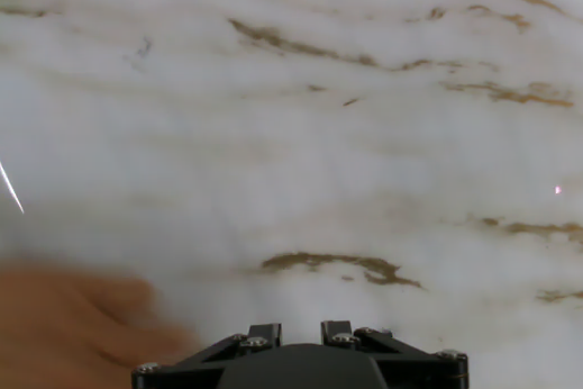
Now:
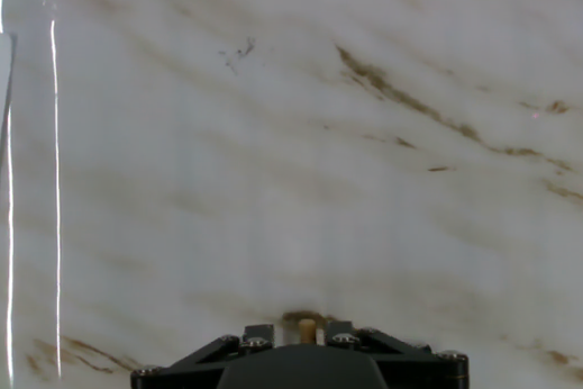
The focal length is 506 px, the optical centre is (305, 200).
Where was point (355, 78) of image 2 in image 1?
[253, 43]
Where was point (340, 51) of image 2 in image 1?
[233, 22]
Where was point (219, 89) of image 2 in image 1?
[135, 92]
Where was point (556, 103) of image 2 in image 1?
[434, 10]
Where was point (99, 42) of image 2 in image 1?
[8, 84]
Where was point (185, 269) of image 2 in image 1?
[166, 257]
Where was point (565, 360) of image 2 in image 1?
[495, 224]
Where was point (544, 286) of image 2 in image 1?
[463, 171]
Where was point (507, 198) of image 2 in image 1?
[414, 108]
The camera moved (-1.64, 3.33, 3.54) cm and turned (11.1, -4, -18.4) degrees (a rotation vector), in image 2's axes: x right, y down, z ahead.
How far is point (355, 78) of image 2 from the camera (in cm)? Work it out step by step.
Same point in image 1: (253, 43)
Lens distortion: small
Corrected for the turn = (253, 43) rotated by (-11.1, 4, 18.4) degrees = (324, 142)
Shift in y = 142 - 78 = 64 px
Pixels from centre = 142 - 200 = -58 px
Depth = (focal length · move down - pixels from centre · move ahead) / shift = (506 · 3.33 - (-58) · 3.54) / 64 = (1684.98 - (-205.32)) / 64 = 1890.3 / 64 = 29.5 cm
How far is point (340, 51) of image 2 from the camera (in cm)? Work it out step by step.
Same point in image 1: (233, 22)
Lens distortion: small
Corrected for the turn = (233, 22) rotated by (-11.1, 4, 18.4) degrees = (312, 118)
Shift in y = 118 - 51 = 67 px
Pixels from centre = 118 - 200 = -82 px
Depth = (focal length · move down - pixels from centre · move ahead) / shift = (506 · 3.33 - (-82) · 3.54) / 67 = (1684.98 - (-290.28)) / 67 = 1975.26 / 67 = 29.5 cm
